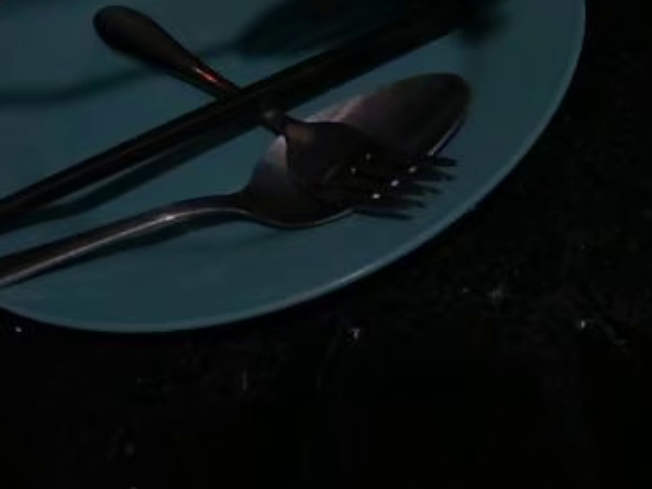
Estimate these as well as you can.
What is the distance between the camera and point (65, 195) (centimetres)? Roughly 22.6 centimetres from the viewpoint.
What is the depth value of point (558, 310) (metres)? Around 0.174 metres.
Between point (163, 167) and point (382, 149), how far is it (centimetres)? roughly 7.0 centimetres
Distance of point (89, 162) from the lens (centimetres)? About 22.6 centimetres from the camera.
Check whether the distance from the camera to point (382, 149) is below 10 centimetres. No.
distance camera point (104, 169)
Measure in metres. About 0.225 metres.
